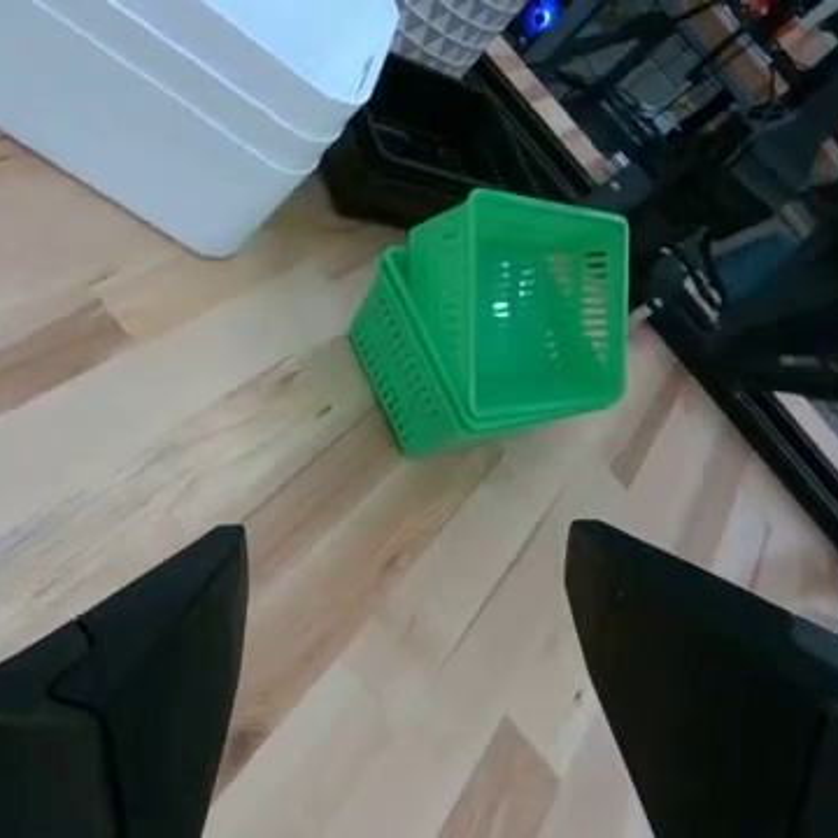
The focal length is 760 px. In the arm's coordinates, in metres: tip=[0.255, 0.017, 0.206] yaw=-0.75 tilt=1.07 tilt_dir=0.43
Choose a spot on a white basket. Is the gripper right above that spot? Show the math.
White basket: pixel (22, 68)
Going straight down, the gripper lands at: (10, 777)
Gap right in the image ~ -0.078 m
Gap up in the image ~ 0.291 m
Image right, in the arm's axes = (cos(yaw), sin(yaw)) = (cos(-0.75), sin(-0.75)) = (0.732, -0.682)
Image up, in the arm's axes = (-sin(yaw), cos(yaw)) = (0.682, 0.732)
Move = gap right * image right + gap up * image up = -0.078 * (0.732, -0.682) + 0.291 * (0.682, 0.732) = (0.141, 0.266) m
Goal = tip + move = (0.255, 0.017) + (0.141, 0.266) = (0.396, 0.283) m
Distance to move = sqrt(0.141**2 + 0.266**2) = 0.301 m
Lined up (within 0.02 m)? 0.301 >= 0.02, so no
